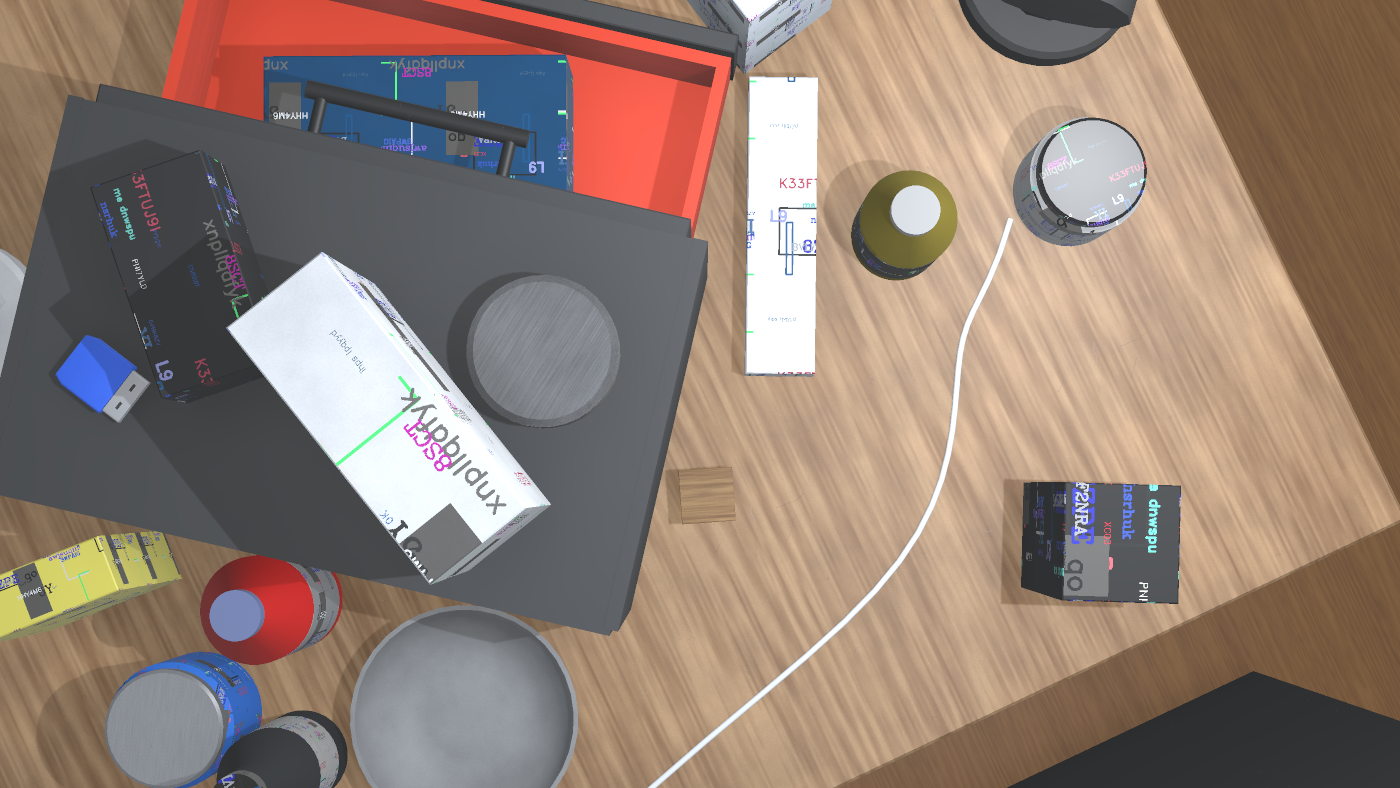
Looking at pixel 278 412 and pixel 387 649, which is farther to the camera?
pixel 387 649

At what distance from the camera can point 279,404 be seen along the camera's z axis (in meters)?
1.395

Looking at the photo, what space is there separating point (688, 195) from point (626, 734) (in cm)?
36.4

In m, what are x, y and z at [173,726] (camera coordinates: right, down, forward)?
(-0.325, 0.205, 1.510)

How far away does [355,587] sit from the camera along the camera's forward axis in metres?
1.635

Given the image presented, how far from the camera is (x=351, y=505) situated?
139.3 cm

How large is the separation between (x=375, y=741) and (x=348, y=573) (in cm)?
25.4

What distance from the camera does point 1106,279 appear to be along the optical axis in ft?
5.387

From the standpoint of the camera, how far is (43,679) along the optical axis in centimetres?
163.3

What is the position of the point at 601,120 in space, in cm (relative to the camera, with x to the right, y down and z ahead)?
(-6.6, -18.3, 163.5)

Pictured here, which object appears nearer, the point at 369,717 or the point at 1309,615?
the point at 369,717

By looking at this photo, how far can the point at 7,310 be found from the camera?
1.607 meters

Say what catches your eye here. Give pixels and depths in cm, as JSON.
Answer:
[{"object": "box", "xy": [781, 226], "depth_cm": 160.4}]

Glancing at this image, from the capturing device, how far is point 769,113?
1.606 m

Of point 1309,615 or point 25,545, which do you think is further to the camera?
point 1309,615

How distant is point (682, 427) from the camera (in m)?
1.639

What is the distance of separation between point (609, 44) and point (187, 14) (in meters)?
0.268

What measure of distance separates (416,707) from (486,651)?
0.060 meters
